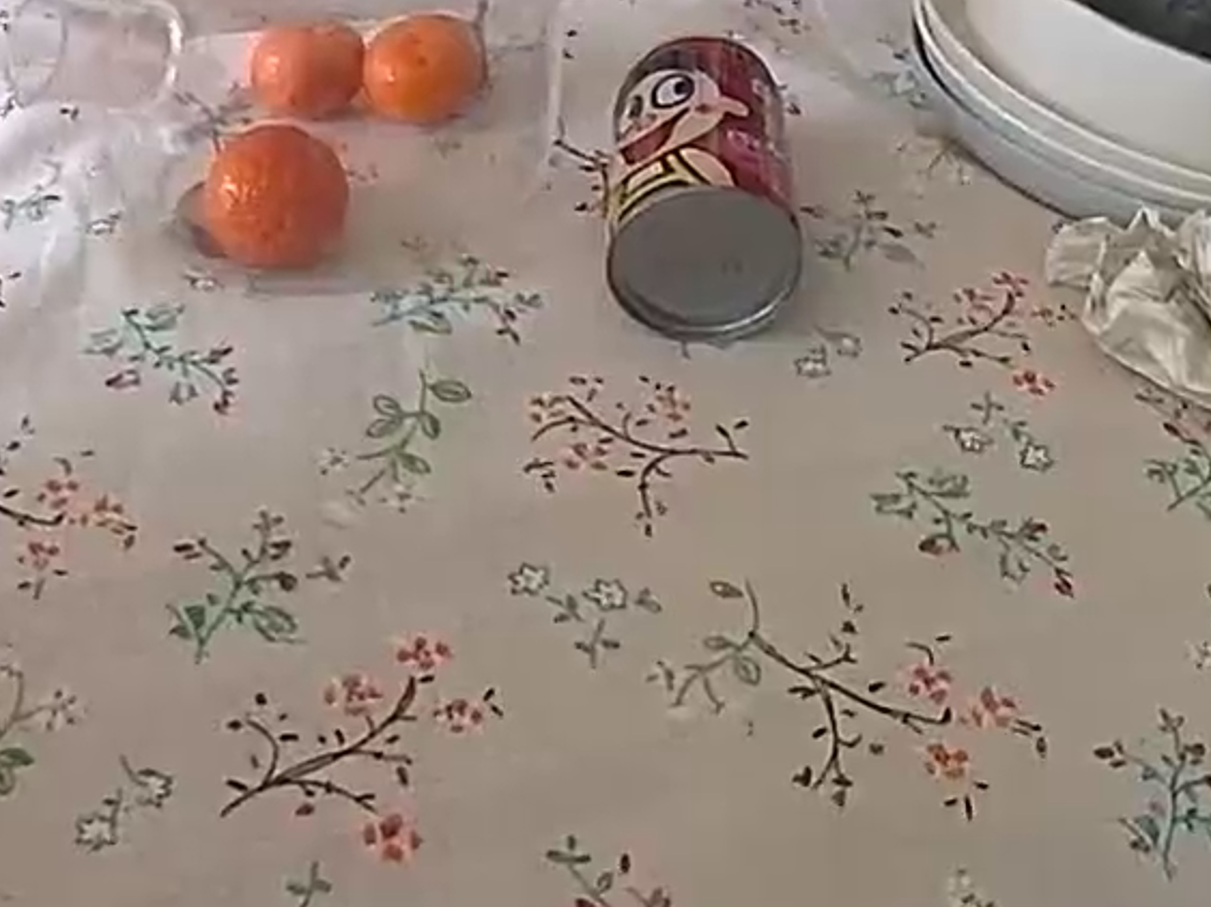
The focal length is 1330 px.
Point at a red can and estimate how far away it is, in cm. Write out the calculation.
Pixel: (708, 246)
Endpoints: (607, 188), (792, 188)
Apparent size = 792 - 607 = 185 px
True size ~ 4.7 cm
Depth = focal length * true size / apparent size = 1330 * 4.7 / 185 = 33.8 cm
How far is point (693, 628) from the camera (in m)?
0.294
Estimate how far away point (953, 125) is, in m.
0.403
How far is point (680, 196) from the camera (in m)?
0.315
